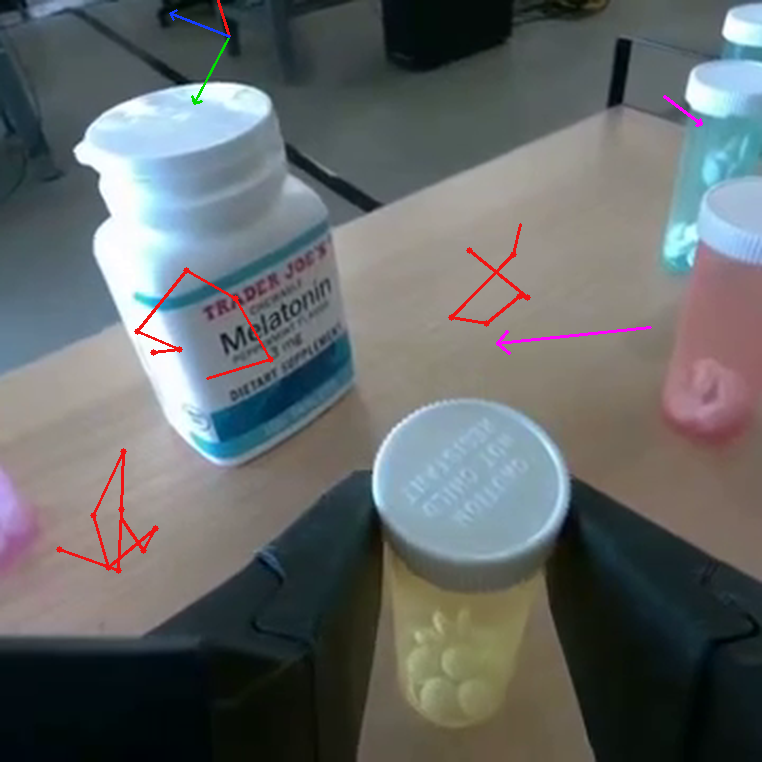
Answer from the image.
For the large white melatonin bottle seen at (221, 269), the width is 51 millimetres.
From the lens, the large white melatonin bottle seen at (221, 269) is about 143 millimetres away.
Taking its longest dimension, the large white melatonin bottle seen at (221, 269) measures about 87 millimetres.
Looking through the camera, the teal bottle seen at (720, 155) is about 203 millimetres away.
